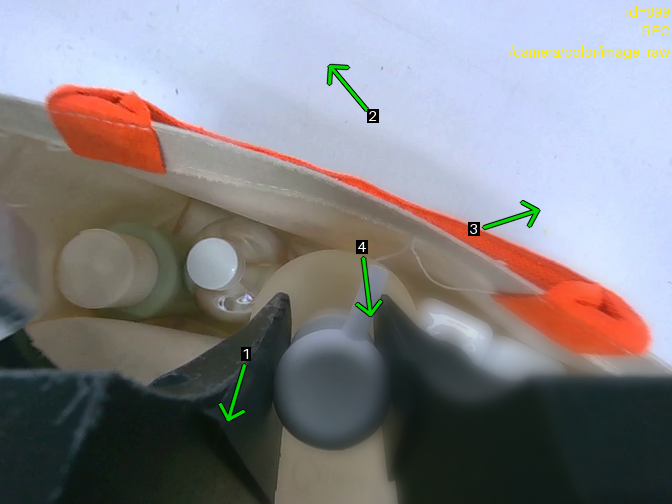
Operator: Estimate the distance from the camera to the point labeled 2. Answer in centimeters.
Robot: about 41.4 cm
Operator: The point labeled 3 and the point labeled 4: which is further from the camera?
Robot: the point labeled 3
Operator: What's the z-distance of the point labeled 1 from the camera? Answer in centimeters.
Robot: about 6.3 cm
